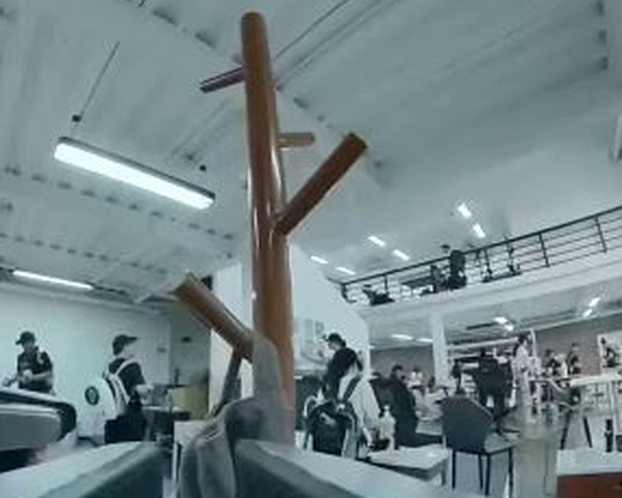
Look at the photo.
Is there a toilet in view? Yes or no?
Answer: No.
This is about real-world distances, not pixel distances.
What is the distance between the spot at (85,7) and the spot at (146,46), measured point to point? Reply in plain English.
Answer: They're about 1.2 ft apart.
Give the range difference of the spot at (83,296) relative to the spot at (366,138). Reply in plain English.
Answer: by 5.6 ft
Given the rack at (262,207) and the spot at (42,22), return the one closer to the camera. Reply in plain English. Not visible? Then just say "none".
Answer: I'd say the rack at (262,207).
